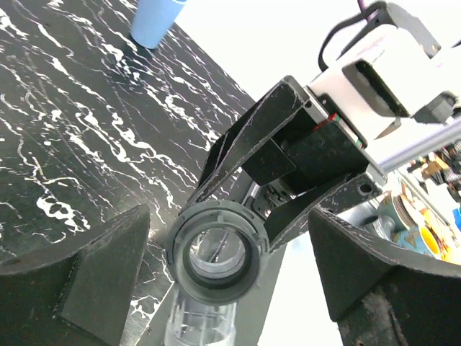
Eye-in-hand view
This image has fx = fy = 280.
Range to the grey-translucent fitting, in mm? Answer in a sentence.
The image puts the grey-translucent fitting at a depth of 176 millimeters.

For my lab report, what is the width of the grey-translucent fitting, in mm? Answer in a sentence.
To grasp the grey-translucent fitting, the gripper must open about 63 millimeters.

